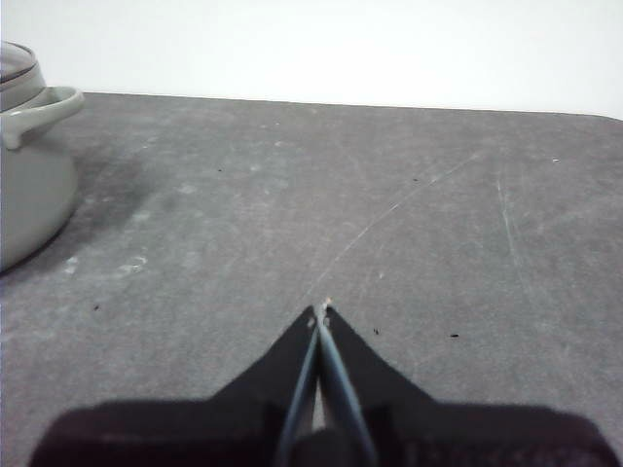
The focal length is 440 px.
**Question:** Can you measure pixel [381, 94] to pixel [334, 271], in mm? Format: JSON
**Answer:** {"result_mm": 475}

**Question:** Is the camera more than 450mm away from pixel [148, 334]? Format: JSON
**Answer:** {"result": false}

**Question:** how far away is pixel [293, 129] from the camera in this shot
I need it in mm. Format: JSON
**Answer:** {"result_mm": 631}

